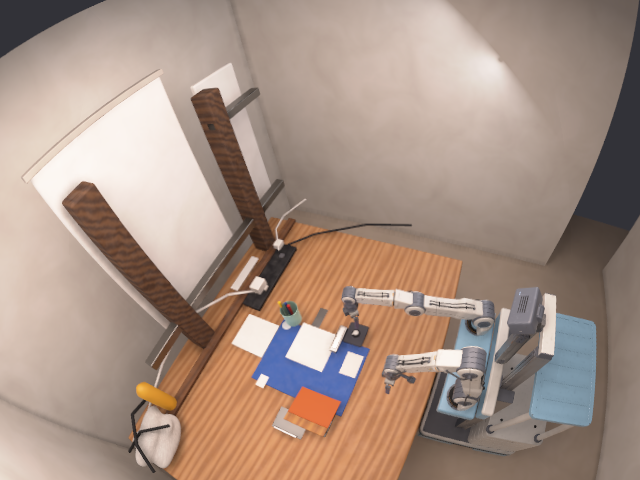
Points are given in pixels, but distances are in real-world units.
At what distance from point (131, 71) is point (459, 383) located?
228.8 cm

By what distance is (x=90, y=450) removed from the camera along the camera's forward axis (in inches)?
52.80

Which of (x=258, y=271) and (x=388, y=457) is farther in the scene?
(x=258, y=271)

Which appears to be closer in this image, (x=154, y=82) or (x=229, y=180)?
(x=154, y=82)

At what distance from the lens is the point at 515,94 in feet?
5.394

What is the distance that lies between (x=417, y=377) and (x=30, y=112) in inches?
92.76

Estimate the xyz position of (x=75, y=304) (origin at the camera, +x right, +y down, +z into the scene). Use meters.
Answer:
(-1.427, 0.376, 1.455)

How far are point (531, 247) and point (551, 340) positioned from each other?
204.8 centimetres

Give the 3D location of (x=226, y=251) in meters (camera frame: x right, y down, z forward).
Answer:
(-0.549, 0.067, 1.818)

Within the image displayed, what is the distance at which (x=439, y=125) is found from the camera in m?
2.092

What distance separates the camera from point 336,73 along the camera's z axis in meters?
2.123

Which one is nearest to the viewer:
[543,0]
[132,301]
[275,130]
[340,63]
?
[543,0]

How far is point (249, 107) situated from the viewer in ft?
8.295

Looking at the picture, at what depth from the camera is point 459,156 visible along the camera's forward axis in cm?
220.3

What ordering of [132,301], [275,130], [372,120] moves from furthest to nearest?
[275,130]
[372,120]
[132,301]

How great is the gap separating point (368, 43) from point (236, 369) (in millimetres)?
2211

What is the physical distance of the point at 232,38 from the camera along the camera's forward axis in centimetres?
208.8

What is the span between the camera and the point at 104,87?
4.377 feet

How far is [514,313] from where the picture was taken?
2.858 feet

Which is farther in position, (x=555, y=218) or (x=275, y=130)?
(x=275, y=130)

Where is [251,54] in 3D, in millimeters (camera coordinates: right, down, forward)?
(-557, -1507, 2252)

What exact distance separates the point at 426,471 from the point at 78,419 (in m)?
2.382

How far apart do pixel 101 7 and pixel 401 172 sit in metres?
2.467
